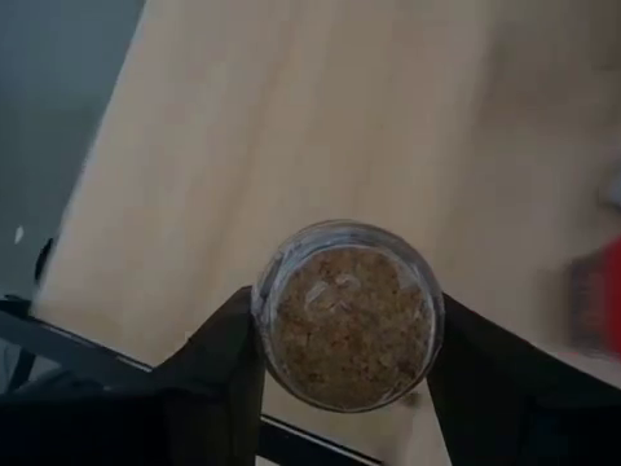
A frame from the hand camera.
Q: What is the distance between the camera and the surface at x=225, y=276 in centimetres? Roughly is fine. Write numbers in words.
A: nineteen centimetres
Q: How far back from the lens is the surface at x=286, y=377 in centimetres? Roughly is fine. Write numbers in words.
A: eight centimetres
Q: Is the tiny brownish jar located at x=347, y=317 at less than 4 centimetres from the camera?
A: no
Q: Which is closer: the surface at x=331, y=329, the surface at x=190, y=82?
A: the surface at x=331, y=329
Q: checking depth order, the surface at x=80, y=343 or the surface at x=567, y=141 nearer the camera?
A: the surface at x=80, y=343
